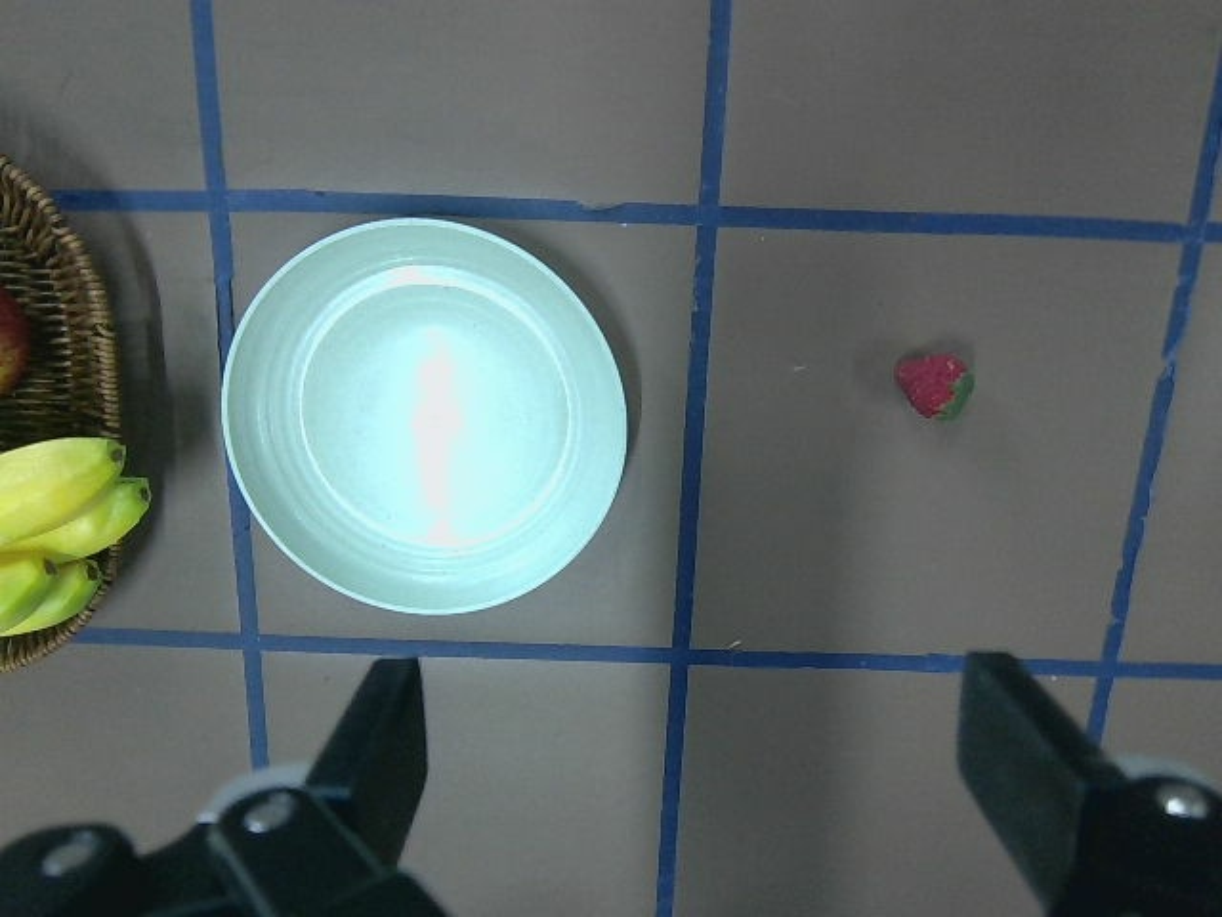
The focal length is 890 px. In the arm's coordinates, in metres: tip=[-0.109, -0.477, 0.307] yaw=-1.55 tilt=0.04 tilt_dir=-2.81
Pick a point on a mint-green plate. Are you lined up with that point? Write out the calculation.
Mint-green plate: at (422, 396)
Going straight down, the gripper lands at: (654, 387)
Offset right in the image ≈ -0.117 m
Offset up in the image ≈ -0.002 m
Image right, in the arm's axes = (cos(yaw), sin(yaw)) = (cos(-1.55), sin(-1.55)) = (0.021, -1.000)
Image up, in the arm's axes = (-sin(yaw), cos(yaw)) = (1.000, 0.021)
Move = offset right * image right + offset up * image up = -0.117 * (0.021, -1.000) + (-0.002) * (1.000, 0.021) = (-0.004, 0.117) m
Goal = tip + move = (-0.109, -0.477) + (-0.004, 0.117) = (-0.113, -0.360) m
Distance to move = sqrt((-0.004)^2 + 0.117^2) = 0.117 m
Lined up (within 0.02 m)? 0.117 >= 0.02, so no
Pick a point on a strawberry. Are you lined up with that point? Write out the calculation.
Strawberry: at (936, 381)
Going straight down, the gripper lands at: (654, 387)
Offset right in the image ≈ 0.135 m
Offset up in the image ≈ 0.006 m
Image right, in the arm's axes = (cos(yaw), sin(yaw)) = (cos(-1.55), sin(-1.55)) = (0.021, -1.000)
Image up, in the arm's axes = (-sin(yaw), cos(yaw)) = (1.000, 0.021)
Move = offset right * image right + offset up * image up = 0.135 * (0.021, -1.000) + 0.006 * (1.000, 0.021) = (0.009, -0.135) m
Goal = tip + move = (-0.109, -0.477) + (0.009, -0.135) = (-0.100, -0.612) m
Distance to move = sqrt(0.009^2 + (-0.135)^2) = 0.135 m
Lined up (within 0.02 m)? 0.135 >= 0.02, so no
